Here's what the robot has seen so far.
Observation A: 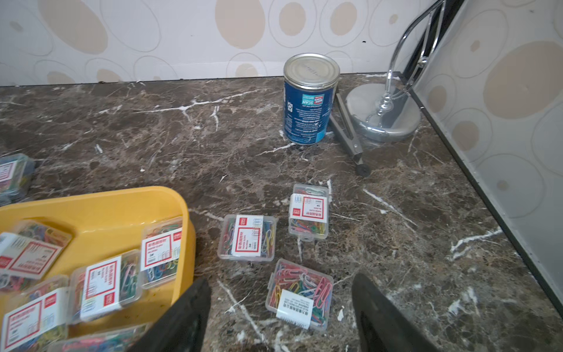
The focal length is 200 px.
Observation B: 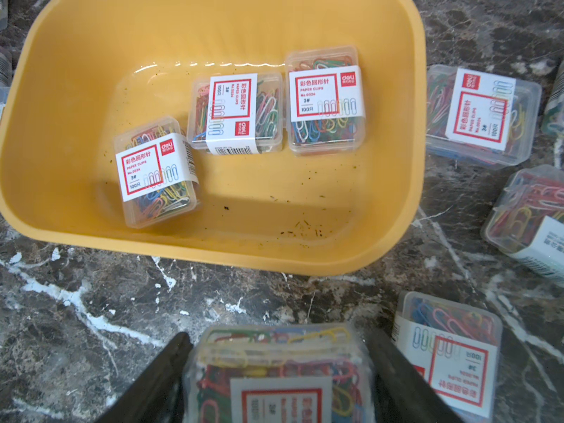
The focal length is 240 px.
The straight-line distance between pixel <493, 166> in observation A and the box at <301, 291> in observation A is 411 mm.
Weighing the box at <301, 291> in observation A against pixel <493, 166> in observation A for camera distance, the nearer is the box at <301, 291> in observation A.
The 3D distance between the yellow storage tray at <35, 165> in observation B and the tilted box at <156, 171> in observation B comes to 79 mm.
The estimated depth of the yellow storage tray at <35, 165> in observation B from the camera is 159 mm.
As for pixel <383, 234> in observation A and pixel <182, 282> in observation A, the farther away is pixel <383, 234> in observation A.
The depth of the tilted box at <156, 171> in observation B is 167 mm.
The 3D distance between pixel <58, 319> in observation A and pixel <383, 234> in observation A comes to 379 mm.
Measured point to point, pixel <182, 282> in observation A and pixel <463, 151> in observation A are 542 mm apart.
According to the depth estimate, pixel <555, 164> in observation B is 167 mm from the camera.
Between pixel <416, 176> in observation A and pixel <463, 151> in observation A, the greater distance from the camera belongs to pixel <463, 151> in observation A.
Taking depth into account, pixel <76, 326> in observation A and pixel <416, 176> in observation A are 481 mm apart.
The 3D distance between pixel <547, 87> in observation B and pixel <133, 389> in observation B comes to 293 mm.
